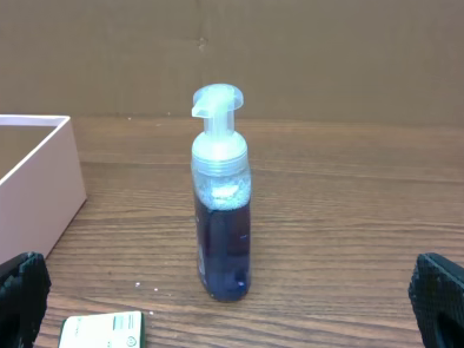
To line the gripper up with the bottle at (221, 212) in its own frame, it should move 2 mm to the left and 89 mm down.
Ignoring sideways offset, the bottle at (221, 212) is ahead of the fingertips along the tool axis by 148 mm.
